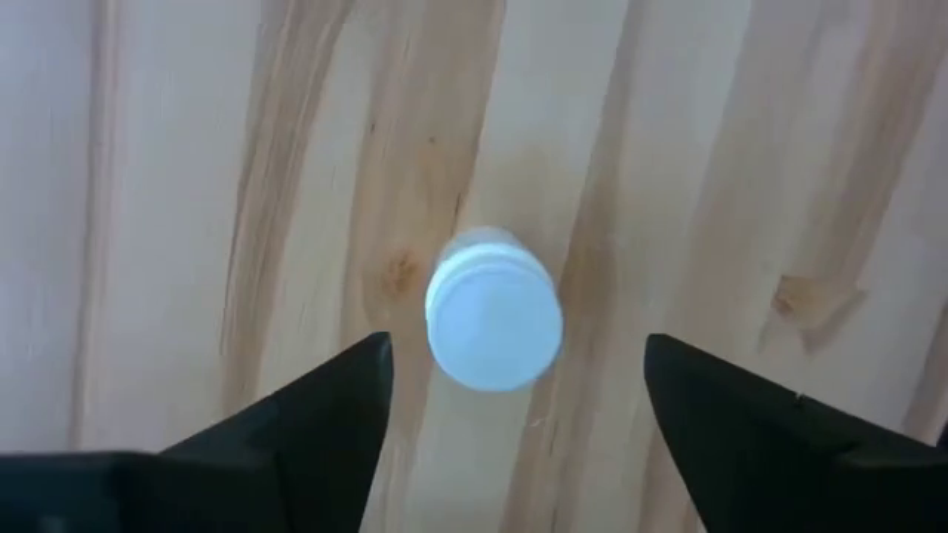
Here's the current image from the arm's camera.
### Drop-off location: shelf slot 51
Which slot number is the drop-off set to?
Slot 51

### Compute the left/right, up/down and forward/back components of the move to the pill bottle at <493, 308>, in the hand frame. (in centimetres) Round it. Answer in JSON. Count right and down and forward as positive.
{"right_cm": -1, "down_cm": -1, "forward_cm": 1}

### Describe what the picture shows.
A wrist camera looks down at a white-lidded container standing on a striped wood surface, with two dark gripper fingers at the bottom corners.

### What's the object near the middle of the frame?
It's a small container with a round white lid, seen from above.

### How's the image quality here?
A bit soft, but evenly lit.

